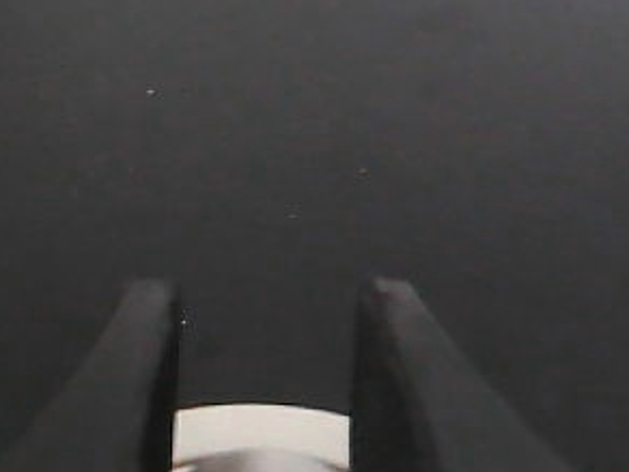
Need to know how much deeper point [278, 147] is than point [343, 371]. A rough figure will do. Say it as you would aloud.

Twelve centimetres.

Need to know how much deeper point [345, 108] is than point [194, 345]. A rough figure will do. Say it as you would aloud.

Fifteen centimetres.

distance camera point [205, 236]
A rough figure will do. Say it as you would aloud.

Forty-three centimetres.

